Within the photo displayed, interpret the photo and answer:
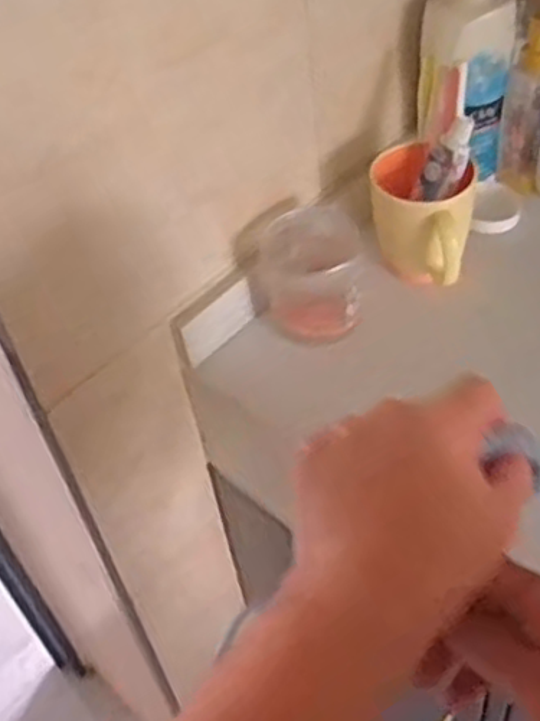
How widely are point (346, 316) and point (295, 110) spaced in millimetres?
174

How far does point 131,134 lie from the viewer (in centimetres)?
57.9

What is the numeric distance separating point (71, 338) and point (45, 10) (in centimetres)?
22.9

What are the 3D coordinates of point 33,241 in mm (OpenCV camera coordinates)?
(-151, -77, 559)

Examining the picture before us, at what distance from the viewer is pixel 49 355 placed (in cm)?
61.0

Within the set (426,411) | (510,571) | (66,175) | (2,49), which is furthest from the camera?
(66,175)

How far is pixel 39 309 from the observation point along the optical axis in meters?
0.59

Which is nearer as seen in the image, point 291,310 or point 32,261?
point 32,261

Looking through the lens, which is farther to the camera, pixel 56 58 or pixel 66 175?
pixel 66 175

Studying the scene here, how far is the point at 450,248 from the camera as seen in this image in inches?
27.12

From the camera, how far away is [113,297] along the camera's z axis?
0.64m

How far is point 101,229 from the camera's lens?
602mm

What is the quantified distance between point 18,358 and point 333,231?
28.5 cm

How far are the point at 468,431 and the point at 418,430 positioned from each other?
0.03 m

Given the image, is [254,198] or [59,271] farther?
[254,198]

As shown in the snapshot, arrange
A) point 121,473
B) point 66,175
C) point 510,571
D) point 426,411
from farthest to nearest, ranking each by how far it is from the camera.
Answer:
point 121,473
point 66,175
point 510,571
point 426,411

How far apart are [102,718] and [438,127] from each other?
1.09 meters

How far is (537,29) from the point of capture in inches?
27.99

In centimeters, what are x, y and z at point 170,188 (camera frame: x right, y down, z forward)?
(-7.3, -12.8, 63.3)

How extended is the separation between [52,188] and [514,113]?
44.8 centimetres

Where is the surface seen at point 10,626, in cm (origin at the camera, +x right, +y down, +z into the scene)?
(-40.8, 41.3, 146.4)

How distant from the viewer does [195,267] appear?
69.4 cm

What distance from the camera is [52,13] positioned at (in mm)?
486
